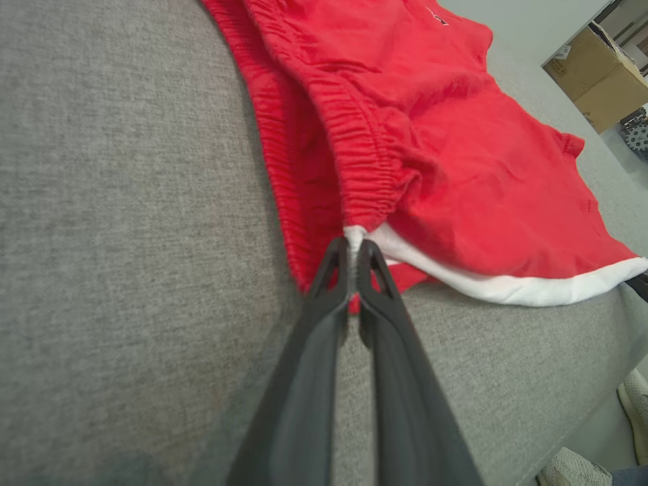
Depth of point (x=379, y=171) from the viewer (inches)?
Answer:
About 5.0 in.
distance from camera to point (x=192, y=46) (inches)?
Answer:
5.2 in from the camera.
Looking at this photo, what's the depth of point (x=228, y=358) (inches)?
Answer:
Around 3.7 in.
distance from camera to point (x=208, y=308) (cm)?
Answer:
9.7 cm or so.
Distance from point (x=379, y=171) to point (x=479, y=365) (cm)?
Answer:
My estimate is 9.5 cm.
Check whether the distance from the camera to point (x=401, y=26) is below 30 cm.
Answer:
Yes
